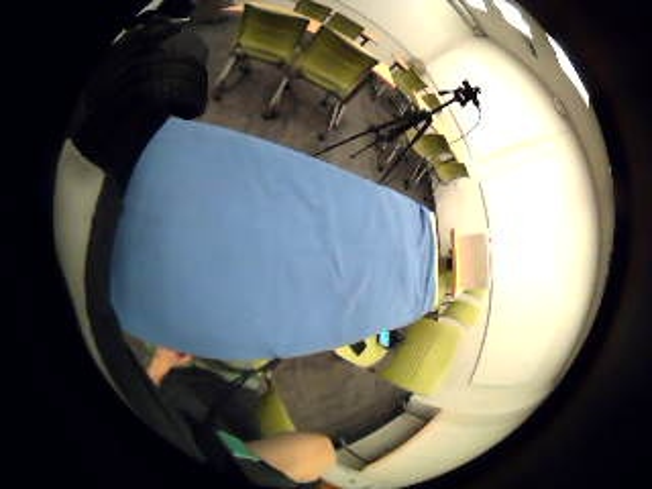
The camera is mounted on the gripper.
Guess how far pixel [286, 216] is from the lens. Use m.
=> around 0.314 metres
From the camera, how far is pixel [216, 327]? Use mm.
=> around 207 millimetres
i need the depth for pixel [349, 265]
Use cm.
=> around 38.4 centimetres
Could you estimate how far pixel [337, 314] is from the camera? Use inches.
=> around 13.7 inches
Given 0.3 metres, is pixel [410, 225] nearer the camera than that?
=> no
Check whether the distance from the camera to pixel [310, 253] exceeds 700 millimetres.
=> no
